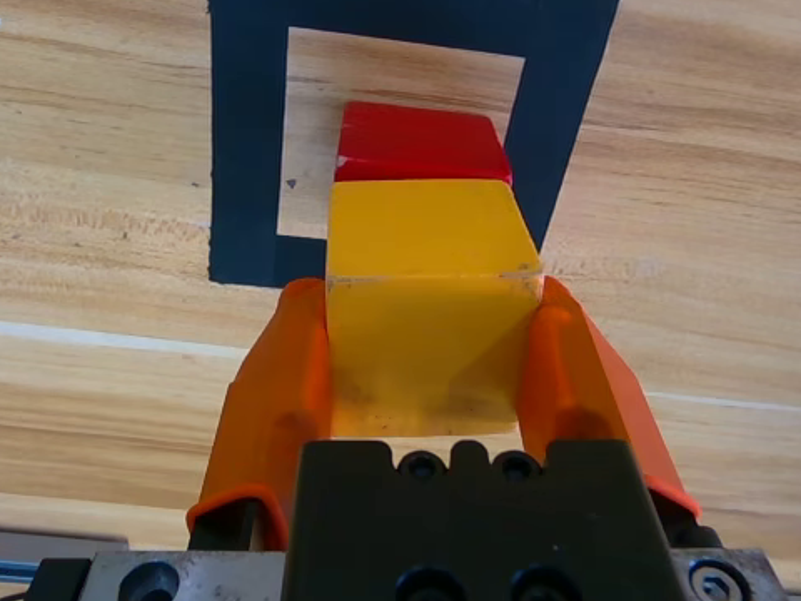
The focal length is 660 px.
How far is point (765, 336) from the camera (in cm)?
22.4
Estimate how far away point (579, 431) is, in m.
0.101
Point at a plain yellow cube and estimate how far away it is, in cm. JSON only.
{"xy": [434, 277], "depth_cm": 12.1}
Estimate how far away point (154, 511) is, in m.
0.273
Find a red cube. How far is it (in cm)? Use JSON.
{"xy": [389, 141], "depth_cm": 15.6}
